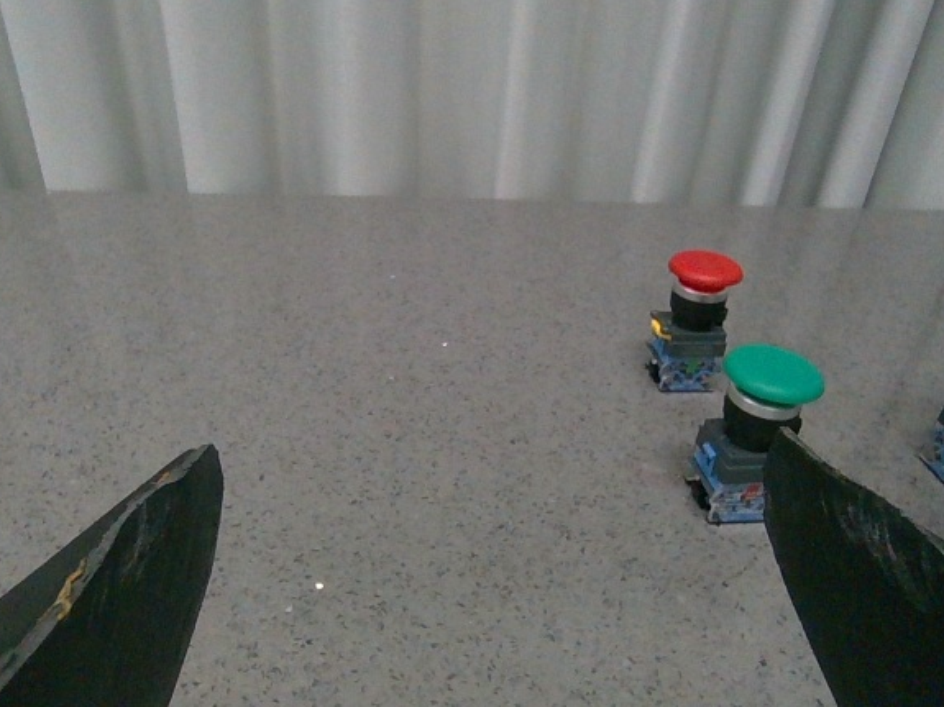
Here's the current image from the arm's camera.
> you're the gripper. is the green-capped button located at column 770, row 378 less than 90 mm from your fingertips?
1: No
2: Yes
1: No
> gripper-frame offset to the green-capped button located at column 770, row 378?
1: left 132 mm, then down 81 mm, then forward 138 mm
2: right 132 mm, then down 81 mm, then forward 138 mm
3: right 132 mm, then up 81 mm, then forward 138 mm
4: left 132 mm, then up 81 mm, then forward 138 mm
2: right 132 mm, then down 81 mm, then forward 138 mm
